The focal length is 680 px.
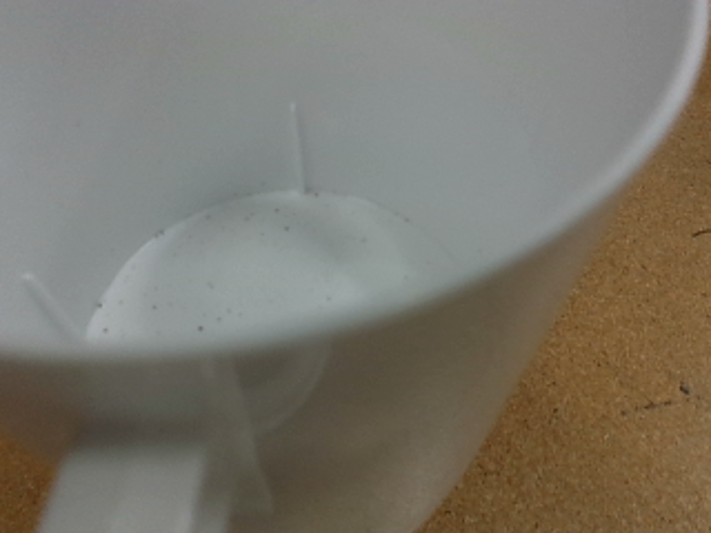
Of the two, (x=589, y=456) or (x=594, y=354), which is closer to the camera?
(x=589, y=456)

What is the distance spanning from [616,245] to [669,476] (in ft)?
0.47

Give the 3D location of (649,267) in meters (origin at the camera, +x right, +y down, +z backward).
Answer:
(0.166, 0.001, -0.401)

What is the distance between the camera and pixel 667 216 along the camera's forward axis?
0.43m

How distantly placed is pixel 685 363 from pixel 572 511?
10.6 cm

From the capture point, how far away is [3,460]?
346 mm

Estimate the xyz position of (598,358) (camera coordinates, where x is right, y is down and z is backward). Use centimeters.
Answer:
(12.4, 5.0, -36.5)

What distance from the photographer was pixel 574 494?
0.32 meters

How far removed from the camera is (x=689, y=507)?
12.33 inches

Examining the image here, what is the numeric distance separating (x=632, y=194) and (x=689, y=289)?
7.8cm

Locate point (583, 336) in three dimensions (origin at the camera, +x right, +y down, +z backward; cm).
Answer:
(11.9, 3.9, -37.4)

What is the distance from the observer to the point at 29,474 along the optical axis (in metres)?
0.34

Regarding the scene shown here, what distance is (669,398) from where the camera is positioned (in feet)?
1.14

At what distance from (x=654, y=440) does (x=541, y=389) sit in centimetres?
5.8

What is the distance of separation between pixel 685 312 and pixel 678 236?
0.187ft

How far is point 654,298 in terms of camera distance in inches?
15.24

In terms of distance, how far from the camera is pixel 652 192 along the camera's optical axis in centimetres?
44.0

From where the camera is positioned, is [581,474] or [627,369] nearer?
[581,474]

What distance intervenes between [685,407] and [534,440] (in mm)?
79

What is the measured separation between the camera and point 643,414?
34.3cm

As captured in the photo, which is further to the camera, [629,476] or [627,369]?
[627,369]
